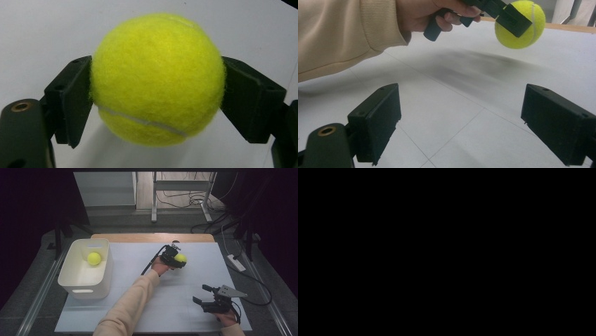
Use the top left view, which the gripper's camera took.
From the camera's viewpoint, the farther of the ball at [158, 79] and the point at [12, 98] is the point at [12, 98].
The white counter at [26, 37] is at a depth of 17.1 centimeters.
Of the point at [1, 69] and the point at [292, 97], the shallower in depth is the point at [1, 69].
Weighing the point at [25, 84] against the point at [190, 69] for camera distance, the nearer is the point at [190, 69].
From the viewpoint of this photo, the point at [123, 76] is 8.6 centimeters away.
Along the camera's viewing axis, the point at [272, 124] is 8.1 centimeters out.
